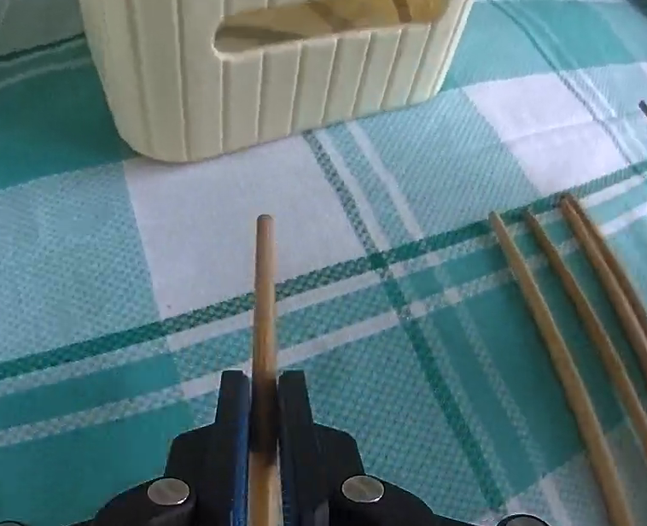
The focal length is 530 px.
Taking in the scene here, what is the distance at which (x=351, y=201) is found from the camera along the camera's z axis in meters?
0.206

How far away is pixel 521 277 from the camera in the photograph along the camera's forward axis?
0.198 m

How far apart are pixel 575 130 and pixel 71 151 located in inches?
9.88

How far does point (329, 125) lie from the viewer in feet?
0.736

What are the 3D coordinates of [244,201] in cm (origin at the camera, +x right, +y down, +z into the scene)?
(-3.0, -2.4, 19.8)

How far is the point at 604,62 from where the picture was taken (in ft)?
0.998

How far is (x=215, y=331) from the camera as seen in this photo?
0.169 meters

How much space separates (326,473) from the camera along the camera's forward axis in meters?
0.078

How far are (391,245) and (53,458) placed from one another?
14.0 cm

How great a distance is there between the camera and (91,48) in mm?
213

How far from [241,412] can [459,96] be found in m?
0.210

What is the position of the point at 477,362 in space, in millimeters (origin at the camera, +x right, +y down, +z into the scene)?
(55, 35, 179)

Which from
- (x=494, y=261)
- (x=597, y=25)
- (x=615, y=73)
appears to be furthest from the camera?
(x=597, y=25)

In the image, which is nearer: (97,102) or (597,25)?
(97,102)

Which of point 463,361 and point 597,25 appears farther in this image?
point 597,25

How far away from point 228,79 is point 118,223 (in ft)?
0.218

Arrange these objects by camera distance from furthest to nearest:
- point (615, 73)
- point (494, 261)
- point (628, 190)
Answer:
point (615, 73)
point (628, 190)
point (494, 261)

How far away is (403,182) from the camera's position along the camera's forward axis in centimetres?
21.5

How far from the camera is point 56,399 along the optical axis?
14.7 centimetres

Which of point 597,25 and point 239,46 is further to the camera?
point 597,25

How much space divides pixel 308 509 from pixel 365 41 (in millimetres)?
170

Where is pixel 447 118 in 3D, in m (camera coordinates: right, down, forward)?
(0.061, -0.069, 0.243)

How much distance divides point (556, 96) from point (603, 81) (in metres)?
0.056
